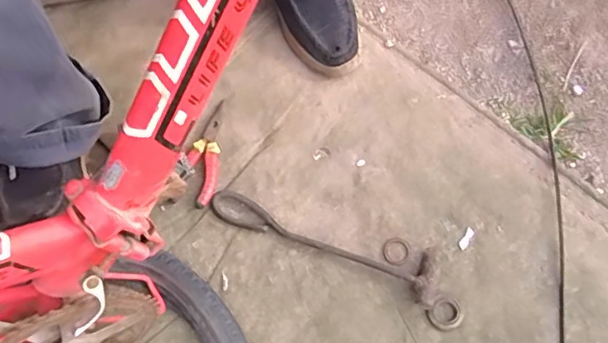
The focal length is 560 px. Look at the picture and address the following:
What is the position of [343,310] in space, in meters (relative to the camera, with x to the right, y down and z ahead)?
(0.048, 0.167, 0.670)

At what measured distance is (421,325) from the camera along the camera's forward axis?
0.659 meters

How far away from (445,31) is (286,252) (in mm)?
403

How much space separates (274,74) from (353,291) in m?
0.319

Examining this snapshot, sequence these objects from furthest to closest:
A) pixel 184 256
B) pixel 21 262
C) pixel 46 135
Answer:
pixel 184 256
pixel 46 135
pixel 21 262

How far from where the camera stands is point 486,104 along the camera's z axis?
77.7cm

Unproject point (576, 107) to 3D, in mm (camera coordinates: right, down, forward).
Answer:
(379, -89, 766)

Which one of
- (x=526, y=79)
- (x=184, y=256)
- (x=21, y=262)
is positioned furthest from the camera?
(x=526, y=79)

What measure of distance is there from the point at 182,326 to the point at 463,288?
13.42 inches

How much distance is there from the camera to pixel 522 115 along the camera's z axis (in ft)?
2.507

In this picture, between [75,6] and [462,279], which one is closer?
[462,279]

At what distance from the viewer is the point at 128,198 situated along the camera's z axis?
480 mm

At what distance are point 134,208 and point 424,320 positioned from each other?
1.201 ft

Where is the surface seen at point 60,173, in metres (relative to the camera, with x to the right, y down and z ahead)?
(-0.270, 0.003, 0.638)

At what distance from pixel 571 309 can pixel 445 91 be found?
12.98 inches

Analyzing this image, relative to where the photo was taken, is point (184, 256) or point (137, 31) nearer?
point (184, 256)

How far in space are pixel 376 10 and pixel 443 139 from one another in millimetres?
231

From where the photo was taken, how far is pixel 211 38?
417 mm

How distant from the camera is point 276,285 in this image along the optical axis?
0.683 meters

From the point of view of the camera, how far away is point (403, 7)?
2.752 ft

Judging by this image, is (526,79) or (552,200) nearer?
(552,200)

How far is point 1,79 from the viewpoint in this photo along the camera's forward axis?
1.669 feet

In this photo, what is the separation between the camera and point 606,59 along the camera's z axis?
78.1cm
